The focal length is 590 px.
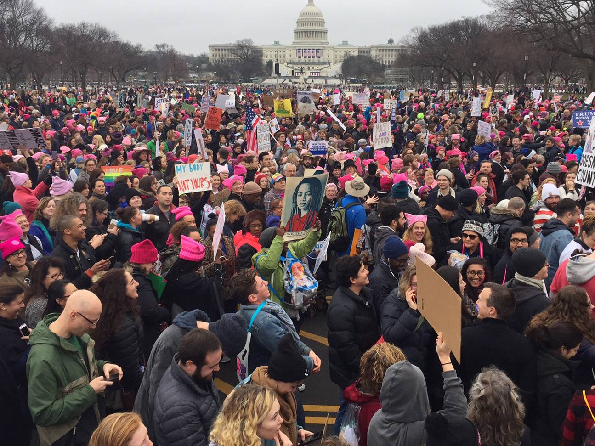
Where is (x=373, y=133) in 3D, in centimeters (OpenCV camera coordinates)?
(168, -196, 1307)

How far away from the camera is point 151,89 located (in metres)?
60.6

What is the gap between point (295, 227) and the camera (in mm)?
5457

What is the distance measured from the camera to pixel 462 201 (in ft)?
22.6

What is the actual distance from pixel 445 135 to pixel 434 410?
38.2 ft

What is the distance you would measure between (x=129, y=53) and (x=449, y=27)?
39348 mm

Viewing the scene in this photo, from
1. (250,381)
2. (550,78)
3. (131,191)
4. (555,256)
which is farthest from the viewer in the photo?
(550,78)

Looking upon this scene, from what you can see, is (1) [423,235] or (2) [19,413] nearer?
(2) [19,413]

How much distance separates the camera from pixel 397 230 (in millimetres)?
6473

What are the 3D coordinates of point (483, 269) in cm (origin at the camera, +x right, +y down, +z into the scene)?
(155, 39, 496)

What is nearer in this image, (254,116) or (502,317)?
(502,317)

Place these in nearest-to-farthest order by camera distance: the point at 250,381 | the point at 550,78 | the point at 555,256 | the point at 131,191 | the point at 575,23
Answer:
1. the point at 250,381
2. the point at 555,256
3. the point at 131,191
4. the point at 575,23
5. the point at 550,78

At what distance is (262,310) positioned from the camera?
14.1ft

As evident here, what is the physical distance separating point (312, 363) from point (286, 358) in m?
0.57

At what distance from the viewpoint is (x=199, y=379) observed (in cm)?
339

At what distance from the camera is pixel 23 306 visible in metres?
4.41

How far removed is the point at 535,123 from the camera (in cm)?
1881

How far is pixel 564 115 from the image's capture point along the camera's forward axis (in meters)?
21.8

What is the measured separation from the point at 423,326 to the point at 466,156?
9876 mm

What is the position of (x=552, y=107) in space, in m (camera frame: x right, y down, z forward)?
(11.94, -5.44, 27.87)

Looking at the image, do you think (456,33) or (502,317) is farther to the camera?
(456,33)

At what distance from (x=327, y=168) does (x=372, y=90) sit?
50.4m

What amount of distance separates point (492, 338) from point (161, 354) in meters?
2.16
